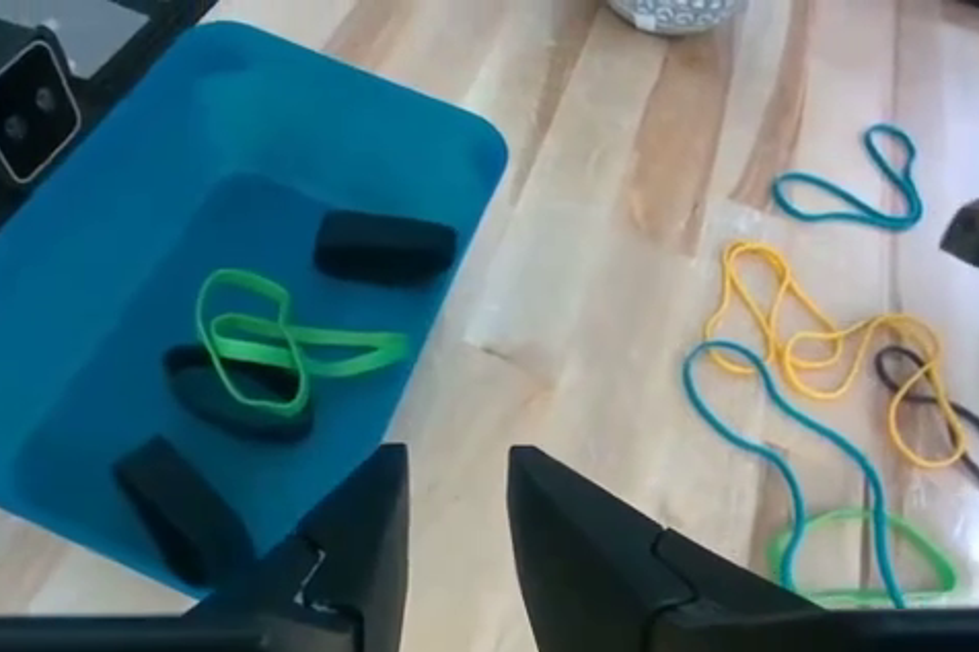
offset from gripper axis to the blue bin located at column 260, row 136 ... 7.4 centimetres left, 4.7 centimetres up
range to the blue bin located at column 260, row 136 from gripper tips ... 22.3 centimetres
